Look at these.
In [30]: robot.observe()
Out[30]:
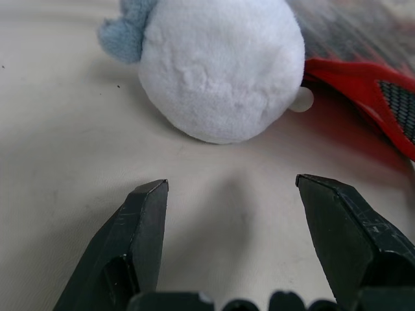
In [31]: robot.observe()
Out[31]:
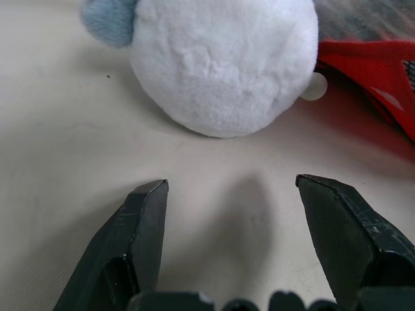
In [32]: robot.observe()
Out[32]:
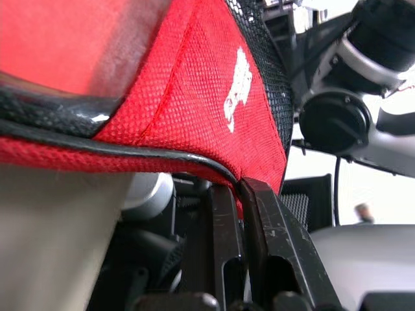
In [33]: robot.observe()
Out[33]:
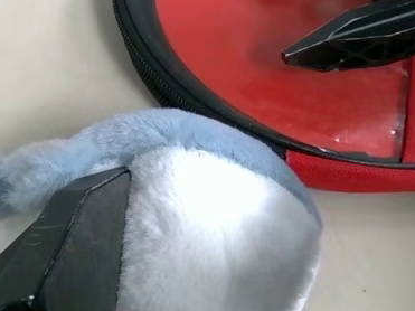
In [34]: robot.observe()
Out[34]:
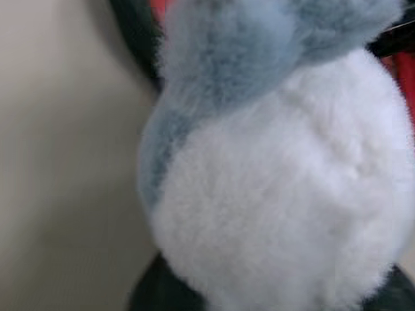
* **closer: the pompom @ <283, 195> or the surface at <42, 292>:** the pompom @ <283, 195>
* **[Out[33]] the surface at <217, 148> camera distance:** 115 mm
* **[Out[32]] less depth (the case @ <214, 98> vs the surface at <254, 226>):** the surface at <254, 226>
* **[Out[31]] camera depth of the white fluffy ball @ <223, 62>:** 88 mm
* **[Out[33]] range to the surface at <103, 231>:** 85 mm
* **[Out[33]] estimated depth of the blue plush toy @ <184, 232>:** 96 mm
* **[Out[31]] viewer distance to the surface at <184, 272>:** 95 mm
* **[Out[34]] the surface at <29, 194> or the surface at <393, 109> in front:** the surface at <393, 109>
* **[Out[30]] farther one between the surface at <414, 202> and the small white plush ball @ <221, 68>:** the surface at <414, 202>
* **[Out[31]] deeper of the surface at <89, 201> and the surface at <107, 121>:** the surface at <107, 121>
